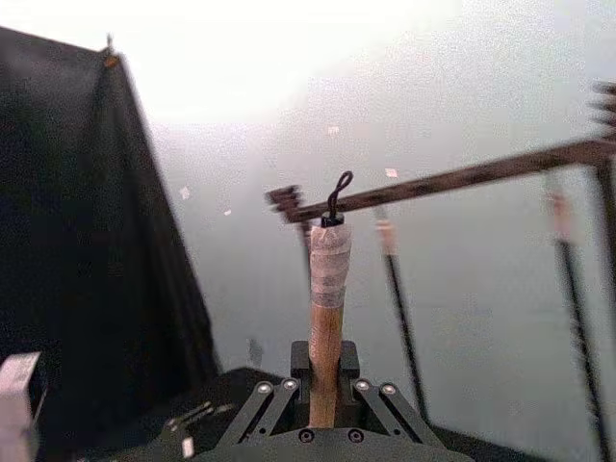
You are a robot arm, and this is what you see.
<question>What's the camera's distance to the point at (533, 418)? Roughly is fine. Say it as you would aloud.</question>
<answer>forty-three centimetres</answer>
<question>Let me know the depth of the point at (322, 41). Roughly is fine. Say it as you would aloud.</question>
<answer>fifty-three centimetres</answer>
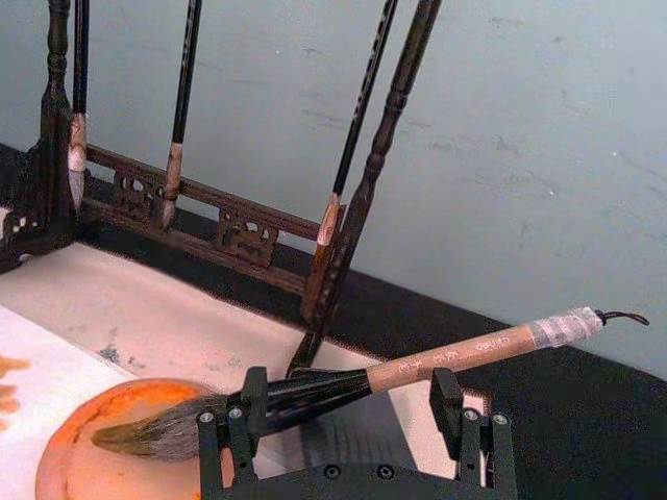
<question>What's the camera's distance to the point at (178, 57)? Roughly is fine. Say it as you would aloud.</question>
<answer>forty-six centimetres</answer>
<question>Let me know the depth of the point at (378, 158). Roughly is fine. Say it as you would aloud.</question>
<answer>twenty-seven centimetres</answer>
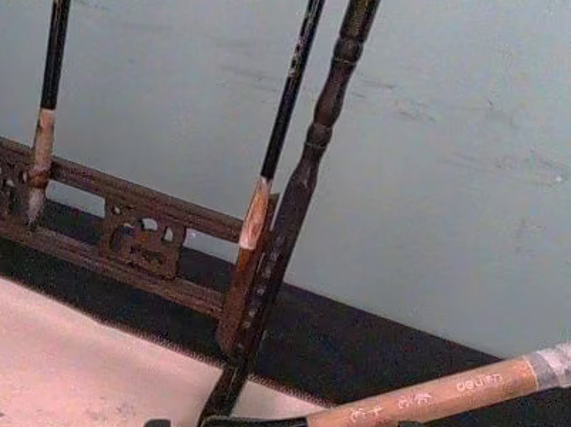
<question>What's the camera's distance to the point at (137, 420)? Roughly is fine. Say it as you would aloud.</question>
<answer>twenty-eight centimetres</answer>
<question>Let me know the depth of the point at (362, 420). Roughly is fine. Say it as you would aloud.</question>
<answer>nineteen centimetres</answer>
